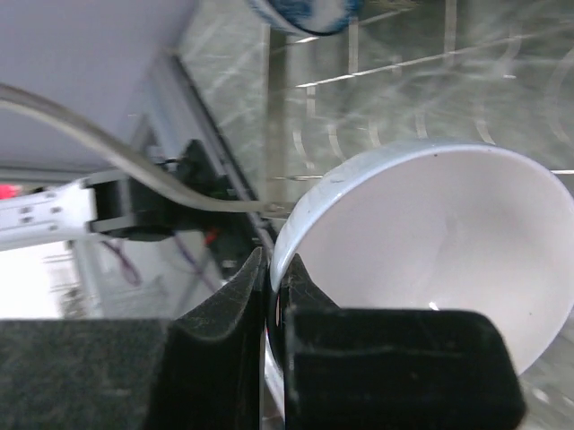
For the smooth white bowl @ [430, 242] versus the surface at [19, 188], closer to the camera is the smooth white bowl @ [430, 242].
